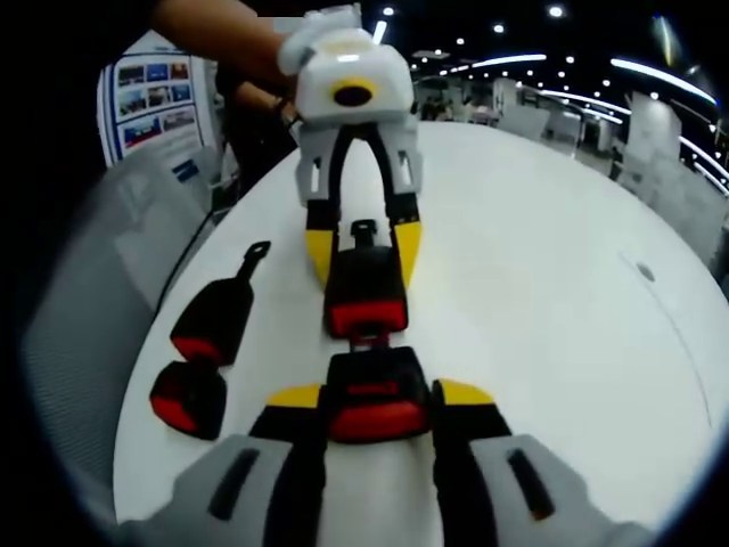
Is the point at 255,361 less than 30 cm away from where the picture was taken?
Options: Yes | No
Yes
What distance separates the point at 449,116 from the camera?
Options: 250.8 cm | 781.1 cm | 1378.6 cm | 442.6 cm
442.6 cm
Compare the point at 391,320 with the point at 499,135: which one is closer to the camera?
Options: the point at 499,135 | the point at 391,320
the point at 391,320
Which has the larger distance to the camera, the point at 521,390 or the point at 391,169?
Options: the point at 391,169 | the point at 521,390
the point at 391,169
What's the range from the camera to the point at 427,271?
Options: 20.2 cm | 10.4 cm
20.2 cm
